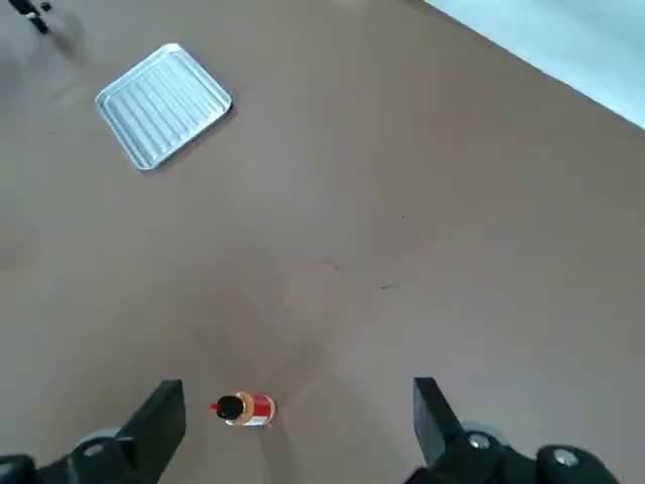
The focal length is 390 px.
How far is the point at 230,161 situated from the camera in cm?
63.0

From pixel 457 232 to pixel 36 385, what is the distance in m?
0.62

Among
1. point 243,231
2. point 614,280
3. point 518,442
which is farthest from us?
point 243,231

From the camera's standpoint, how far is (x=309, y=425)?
446 millimetres

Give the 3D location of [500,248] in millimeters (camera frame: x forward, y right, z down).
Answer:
(475, 216, 6)

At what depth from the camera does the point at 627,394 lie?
0.39 m

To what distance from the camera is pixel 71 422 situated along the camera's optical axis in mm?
513

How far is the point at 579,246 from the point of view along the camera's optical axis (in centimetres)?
45.4

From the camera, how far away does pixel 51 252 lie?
0.64 meters

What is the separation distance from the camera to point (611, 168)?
483mm

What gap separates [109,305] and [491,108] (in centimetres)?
62.7

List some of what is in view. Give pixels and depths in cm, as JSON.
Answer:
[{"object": "bottle", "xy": [246, 409], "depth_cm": 38.8}]

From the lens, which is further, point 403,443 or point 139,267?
point 139,267

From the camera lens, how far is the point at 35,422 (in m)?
0.53

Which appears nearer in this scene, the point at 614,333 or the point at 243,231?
the point at 614,333

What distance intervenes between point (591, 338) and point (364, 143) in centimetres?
37.7

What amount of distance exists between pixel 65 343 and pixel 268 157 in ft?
1.33

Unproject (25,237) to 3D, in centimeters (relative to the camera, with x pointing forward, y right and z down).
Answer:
(66.8, -51.4, -1.1)
